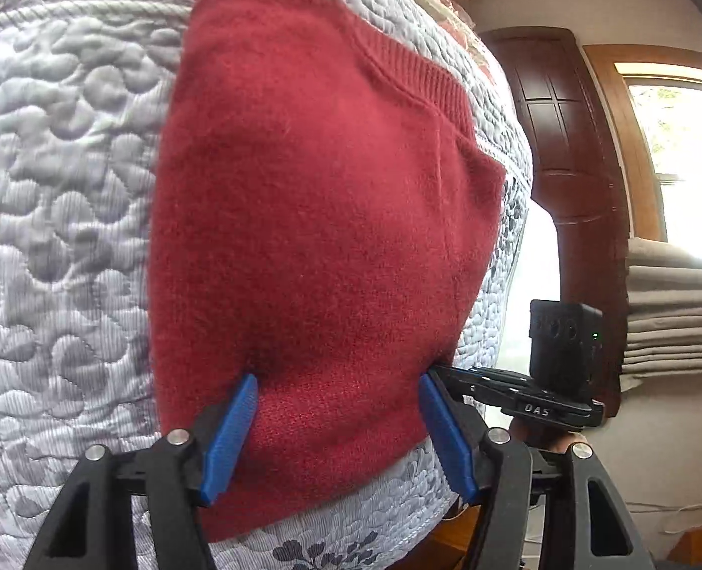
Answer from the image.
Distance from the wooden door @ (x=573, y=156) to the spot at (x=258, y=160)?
1.378 m.
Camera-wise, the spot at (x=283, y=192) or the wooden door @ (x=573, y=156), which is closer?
The spot at (x=283, y=192).
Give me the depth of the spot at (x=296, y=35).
0.126 m.
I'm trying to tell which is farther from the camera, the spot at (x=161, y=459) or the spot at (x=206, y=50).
The spot at (x=206, y=50).
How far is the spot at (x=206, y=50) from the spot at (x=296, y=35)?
0.052 m.
